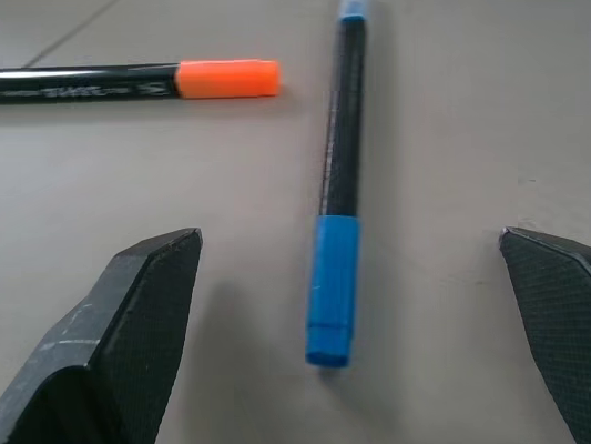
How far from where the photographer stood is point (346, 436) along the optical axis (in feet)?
0.28

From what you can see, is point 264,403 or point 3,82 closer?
point 264,403

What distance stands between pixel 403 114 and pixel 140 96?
3.62 inches

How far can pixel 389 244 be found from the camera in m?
0.11

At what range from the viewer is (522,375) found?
0.288 ft

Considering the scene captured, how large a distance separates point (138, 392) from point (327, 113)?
0.345 ft

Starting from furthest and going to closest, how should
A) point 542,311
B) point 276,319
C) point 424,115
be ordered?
1. point 424,115
2. point 276,319
3. point 542,311

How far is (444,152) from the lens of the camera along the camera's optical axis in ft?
0.42

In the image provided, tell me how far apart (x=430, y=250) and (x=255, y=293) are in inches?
1.76

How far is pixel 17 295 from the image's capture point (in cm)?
10.9

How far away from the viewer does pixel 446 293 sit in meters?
0.10

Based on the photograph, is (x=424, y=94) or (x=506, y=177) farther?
(x=424, y=94)

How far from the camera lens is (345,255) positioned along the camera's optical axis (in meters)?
0.10

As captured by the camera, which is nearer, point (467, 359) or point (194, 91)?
point (467, 359)

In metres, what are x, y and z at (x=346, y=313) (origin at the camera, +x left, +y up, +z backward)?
(-0.010, -0.019, -0.089)

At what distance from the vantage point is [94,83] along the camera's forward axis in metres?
0.15

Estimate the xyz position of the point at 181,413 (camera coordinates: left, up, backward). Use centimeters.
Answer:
(2.3, -3.9, -8.9)

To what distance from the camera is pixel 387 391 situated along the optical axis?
89mm

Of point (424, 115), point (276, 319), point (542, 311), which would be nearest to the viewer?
point (542, 311)

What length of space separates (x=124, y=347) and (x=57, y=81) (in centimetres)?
13.1

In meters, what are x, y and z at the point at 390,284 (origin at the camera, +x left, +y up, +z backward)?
(-0.023, -0.015, -0.105)

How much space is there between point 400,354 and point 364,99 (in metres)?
0.09

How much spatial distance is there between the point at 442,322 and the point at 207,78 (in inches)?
4.26
